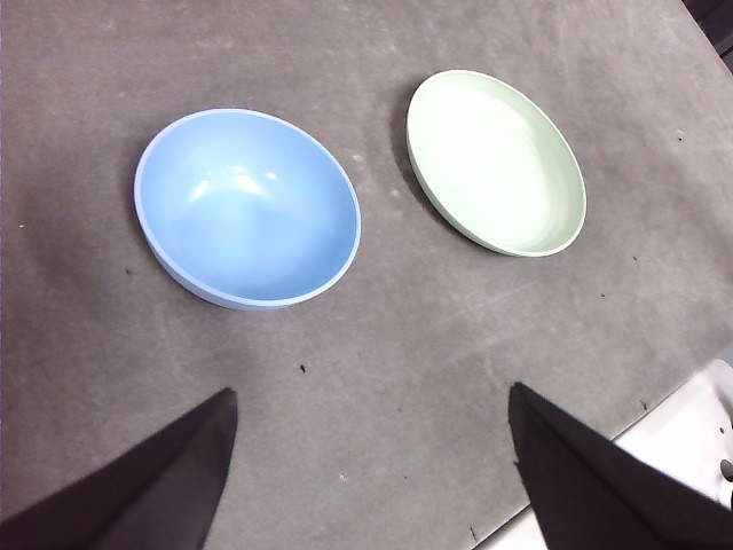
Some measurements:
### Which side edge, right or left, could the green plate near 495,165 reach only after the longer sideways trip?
left

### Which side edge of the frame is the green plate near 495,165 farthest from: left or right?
left

